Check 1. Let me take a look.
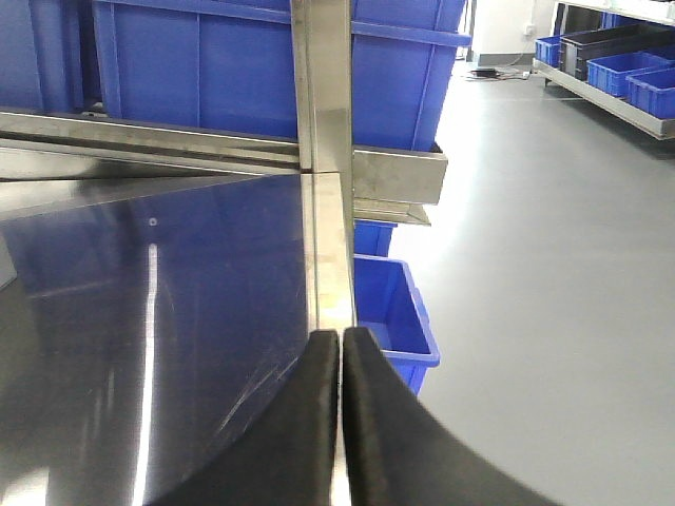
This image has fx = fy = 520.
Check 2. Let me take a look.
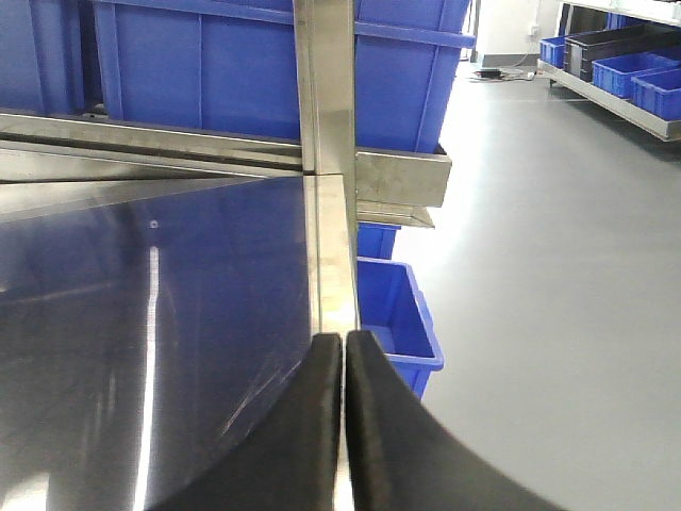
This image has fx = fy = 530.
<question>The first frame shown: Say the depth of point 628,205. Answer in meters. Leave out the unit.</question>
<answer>2.4</answer>
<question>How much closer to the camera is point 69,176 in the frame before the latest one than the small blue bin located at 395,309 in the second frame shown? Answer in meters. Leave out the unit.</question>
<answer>0.6</answer>
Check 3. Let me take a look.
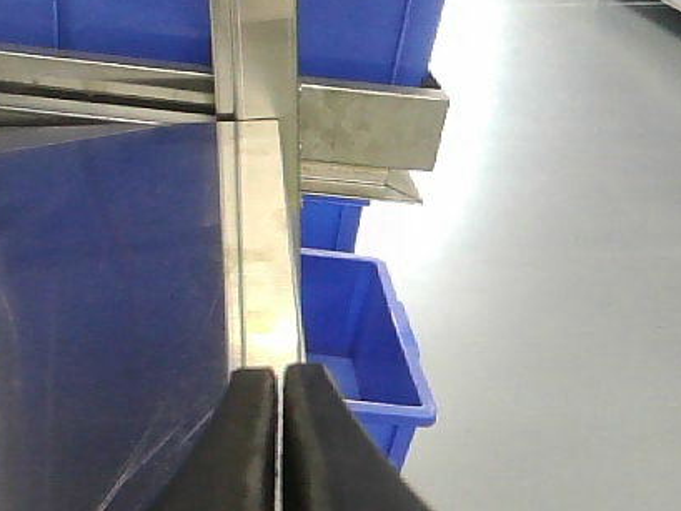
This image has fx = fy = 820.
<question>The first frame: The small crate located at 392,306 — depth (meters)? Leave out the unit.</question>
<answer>1.3</answer>
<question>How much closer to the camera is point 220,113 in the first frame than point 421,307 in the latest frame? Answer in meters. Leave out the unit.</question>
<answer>1.1</answer>
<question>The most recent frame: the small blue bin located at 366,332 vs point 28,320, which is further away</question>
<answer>small blue bin located at 366,332</answer>
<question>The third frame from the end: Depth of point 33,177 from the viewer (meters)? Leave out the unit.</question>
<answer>0.6</answer>
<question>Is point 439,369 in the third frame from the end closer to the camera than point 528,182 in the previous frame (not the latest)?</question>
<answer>yes</answer>
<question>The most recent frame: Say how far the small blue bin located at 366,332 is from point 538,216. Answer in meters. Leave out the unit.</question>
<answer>1.1</answer>
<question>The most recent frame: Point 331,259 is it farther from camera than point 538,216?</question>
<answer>no</answer>
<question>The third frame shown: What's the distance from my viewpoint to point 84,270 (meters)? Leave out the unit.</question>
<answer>0.4</answer>
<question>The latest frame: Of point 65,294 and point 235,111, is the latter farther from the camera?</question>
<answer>yes</answer>
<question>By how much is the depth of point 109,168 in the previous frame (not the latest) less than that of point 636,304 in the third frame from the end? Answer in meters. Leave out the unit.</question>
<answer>1.1</answer>
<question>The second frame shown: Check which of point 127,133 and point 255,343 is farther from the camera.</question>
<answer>point 127,133</answer>
